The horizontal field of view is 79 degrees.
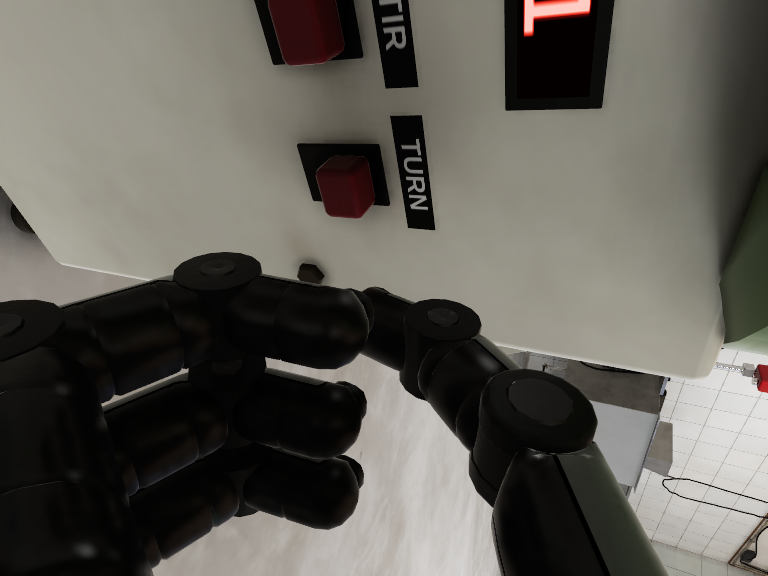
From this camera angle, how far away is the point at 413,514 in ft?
5.038

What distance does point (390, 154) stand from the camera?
0.621 feet

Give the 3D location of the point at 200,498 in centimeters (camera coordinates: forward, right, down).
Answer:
(10.0, -3.9, 4.5)

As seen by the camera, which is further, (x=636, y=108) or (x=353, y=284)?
(x=353, y=284)

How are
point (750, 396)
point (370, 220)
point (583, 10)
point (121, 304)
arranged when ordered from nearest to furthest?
1. point (121, 304)
2. point (583, 10)
3. point (370, 220)
4. point (750, 396)

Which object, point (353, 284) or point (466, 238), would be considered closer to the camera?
point (466, 238)

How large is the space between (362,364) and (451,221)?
2.847 ft

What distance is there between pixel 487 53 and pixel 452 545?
7.781 ft

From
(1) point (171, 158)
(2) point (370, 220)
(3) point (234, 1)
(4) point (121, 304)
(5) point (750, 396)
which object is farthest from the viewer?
(5) point (750, 396)

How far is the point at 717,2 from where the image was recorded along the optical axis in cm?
12.1

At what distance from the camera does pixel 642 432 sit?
269.4cm

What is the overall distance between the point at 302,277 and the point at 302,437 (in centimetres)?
16.8

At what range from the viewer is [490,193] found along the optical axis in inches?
7.16

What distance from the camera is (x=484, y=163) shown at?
175 millimetres

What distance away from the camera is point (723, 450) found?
3440 mm

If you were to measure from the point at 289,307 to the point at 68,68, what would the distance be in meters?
0.236

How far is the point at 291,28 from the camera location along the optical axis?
0.497 ft

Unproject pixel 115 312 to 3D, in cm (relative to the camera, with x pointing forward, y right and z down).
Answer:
(7.5, -4.3, 0.4)

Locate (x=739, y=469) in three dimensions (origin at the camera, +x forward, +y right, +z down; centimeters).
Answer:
(350.6, 265.7, 135.7)

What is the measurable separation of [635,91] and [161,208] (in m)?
0.247

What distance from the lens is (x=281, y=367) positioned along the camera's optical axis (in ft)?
2.516

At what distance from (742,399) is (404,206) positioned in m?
3.759

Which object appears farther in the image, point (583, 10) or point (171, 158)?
point (171, 158)
